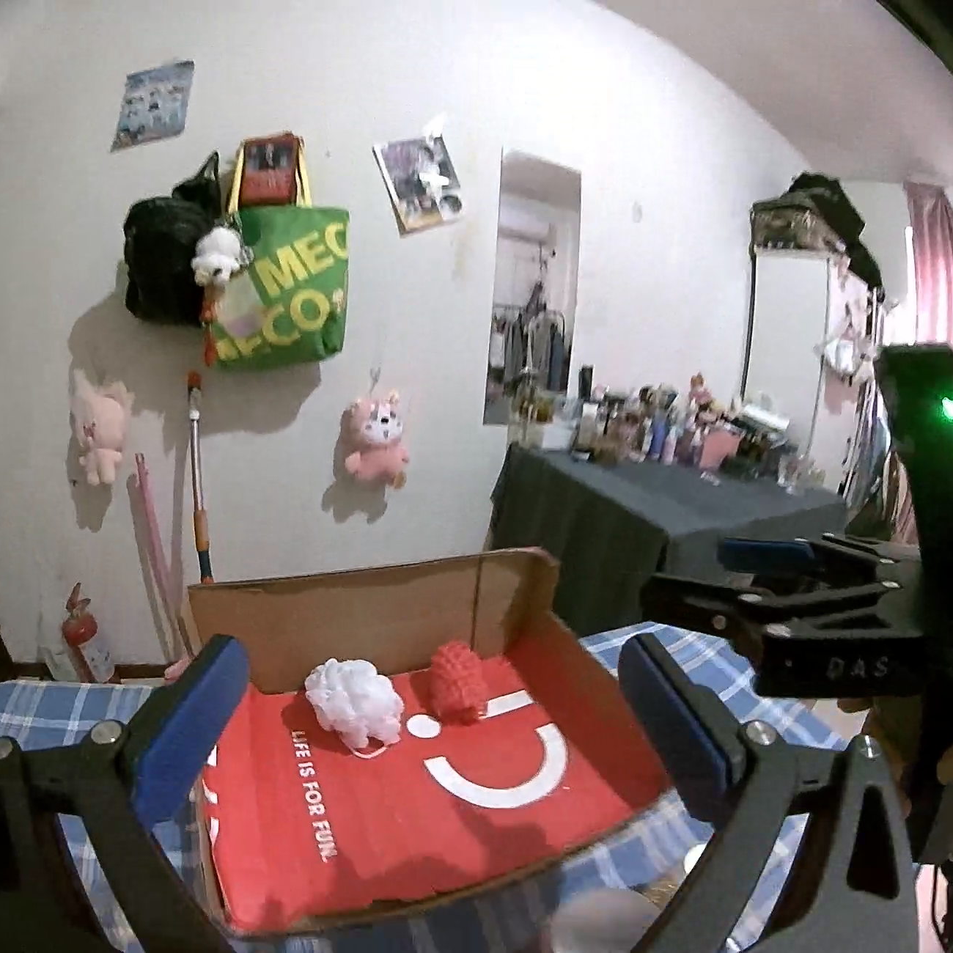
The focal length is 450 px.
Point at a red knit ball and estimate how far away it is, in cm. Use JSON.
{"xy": [457, 676], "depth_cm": 40.7}
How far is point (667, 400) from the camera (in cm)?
135.7
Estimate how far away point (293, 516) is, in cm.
125.5
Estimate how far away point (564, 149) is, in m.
1.061
